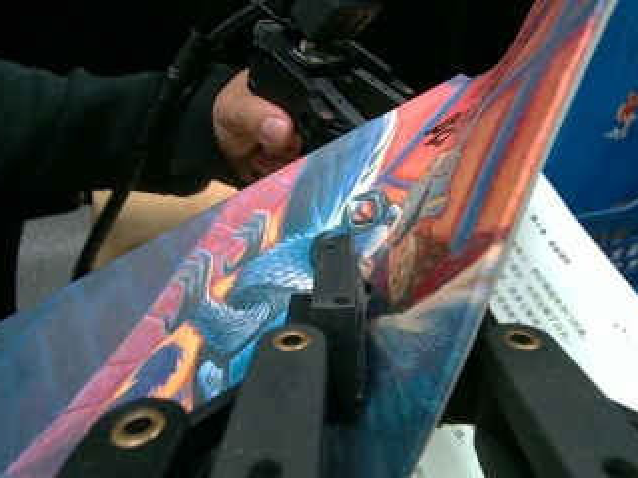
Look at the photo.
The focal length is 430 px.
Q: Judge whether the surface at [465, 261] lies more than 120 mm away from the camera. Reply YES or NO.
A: NO
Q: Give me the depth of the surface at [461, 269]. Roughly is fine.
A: 74 mm
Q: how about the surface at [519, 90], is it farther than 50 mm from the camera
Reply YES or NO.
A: YES
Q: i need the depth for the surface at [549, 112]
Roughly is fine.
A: 67 mm
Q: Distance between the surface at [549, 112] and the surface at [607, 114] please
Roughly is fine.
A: 291 mm
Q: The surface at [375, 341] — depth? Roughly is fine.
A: 88 mm
